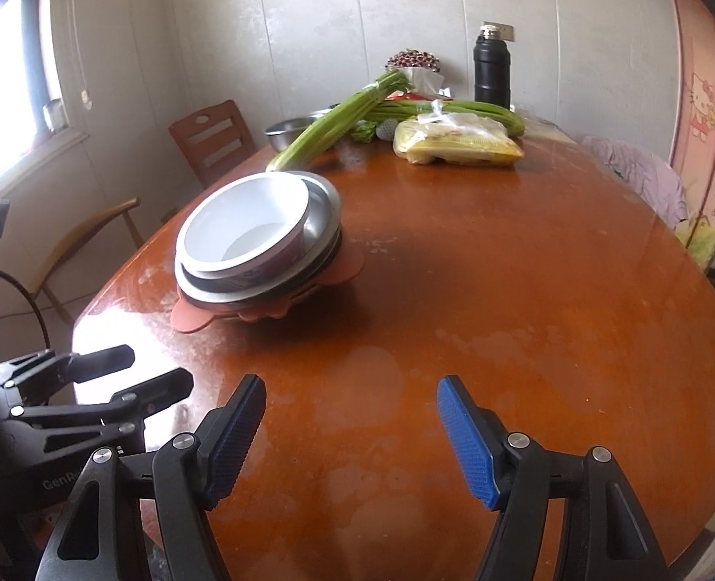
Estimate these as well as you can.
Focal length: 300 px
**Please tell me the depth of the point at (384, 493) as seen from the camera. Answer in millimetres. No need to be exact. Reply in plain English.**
Estimated at 132 millimeters.

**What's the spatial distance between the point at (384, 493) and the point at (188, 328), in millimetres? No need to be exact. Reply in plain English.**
It's about 169 millimeters.

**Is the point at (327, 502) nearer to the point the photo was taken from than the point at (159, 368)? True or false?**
True

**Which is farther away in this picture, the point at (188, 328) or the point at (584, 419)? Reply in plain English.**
It's the point at (188, 328).

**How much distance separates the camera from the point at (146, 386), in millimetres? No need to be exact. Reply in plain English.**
Its depth is about 118 millimeters.

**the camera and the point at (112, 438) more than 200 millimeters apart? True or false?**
False

